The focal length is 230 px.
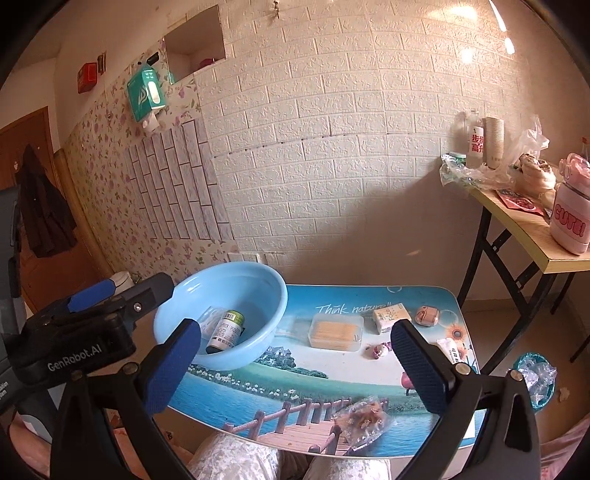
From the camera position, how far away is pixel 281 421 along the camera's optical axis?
0.26m

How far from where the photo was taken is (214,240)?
1093 mm

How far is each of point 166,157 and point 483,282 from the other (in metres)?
1.66

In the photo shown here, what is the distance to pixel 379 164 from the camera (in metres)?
0.70

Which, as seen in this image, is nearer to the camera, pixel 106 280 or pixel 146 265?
pixel 106 280

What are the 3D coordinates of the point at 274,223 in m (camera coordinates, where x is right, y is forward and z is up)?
(-0.092, 0.949, 0.126)

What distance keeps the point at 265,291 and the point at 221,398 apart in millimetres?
222

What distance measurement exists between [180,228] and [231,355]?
3.389 ft

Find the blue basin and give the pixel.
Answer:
(275, 295)

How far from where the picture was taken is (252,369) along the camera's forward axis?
347mm

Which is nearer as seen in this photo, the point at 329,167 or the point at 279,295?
the point at 279,295

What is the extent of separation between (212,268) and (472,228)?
943 mm

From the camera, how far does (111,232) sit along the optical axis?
134.8 centimetres

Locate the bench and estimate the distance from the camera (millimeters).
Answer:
[258,391], 308 millimeters

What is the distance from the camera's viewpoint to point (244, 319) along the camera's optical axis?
0.42 metres

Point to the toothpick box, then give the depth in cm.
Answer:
[335, 334], 37.8 cm

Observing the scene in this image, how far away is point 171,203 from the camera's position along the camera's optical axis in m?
1.03

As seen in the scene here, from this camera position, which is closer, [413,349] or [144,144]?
[413,349]

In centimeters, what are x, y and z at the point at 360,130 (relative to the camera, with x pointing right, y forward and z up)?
(21.7, 65.7, 41.2)

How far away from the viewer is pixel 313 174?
2.586 feet

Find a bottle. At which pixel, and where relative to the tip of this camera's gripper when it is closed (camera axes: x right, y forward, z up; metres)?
[226,331], offset (-0.125, 0.243, -0.101)

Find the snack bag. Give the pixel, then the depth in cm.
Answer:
(363,419), 23.6 cm
